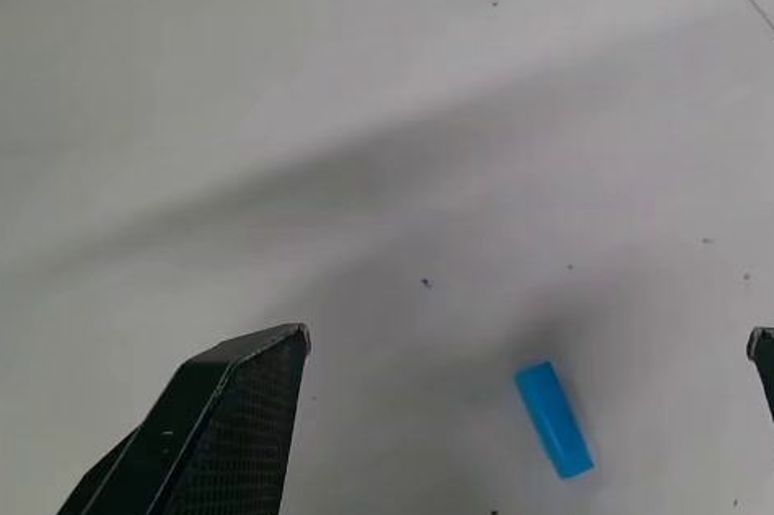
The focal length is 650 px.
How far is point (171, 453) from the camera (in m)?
0.06
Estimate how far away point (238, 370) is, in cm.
7.6
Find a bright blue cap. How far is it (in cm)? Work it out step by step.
Pixel: (541, 391)
Edge pixels: (531, 367), (576, 472)
Size in pixels = √((576 − 531)² + (472 − 367)²) = 114 px
True size ≈ 3.1 cm
Distance = focal length × true size / size in pixels = 650 × 3.1 / 114 = 17.7 cm
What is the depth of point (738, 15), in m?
0.30
